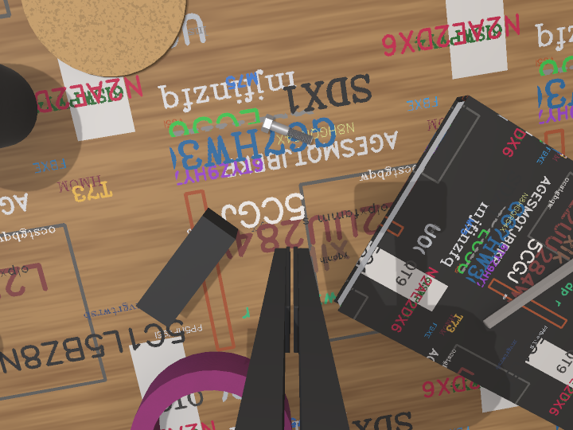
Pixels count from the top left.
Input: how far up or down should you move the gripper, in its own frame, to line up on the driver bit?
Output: You need 85 millimetres down.
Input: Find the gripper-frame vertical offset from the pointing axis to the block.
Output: Nudge it 58 millimetres down.
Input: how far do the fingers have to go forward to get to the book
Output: 102 millimetres in the pointing direction.
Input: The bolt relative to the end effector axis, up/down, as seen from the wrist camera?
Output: Just 8 millimetres up.
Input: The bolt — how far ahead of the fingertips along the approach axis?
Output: About 129 millimetres.
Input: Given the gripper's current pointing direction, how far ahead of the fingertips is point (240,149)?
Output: Estimated 131 millimetres.
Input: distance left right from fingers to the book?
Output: About 116 millimetres to the right, I think.
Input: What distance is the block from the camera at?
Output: Around 254 millimetres.
